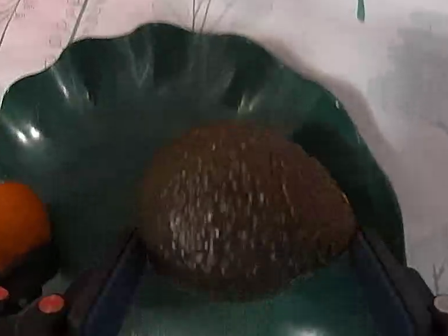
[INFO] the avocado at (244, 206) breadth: 58 millimeters
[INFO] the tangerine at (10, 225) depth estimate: 134 millimeters
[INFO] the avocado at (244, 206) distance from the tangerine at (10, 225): 117 millimeters
